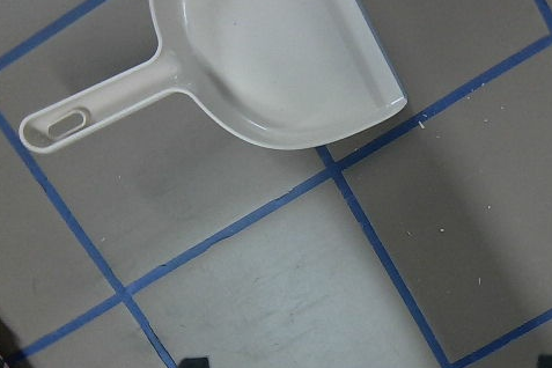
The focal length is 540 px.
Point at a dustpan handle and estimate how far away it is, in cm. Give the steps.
Location: (92, 109)
Edges: (23, 141), (178, 70)
Span in pixels = √((178 - 23)² + (141 - 70)²) = 170 px
True span ≈ 13.0 cm
Distance from the camera = focal length × true span / span in pixels = 540 × 13.0 / 170 = 41.3 cm
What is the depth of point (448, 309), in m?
0.545
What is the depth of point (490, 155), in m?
0.515
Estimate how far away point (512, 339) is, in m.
0.554
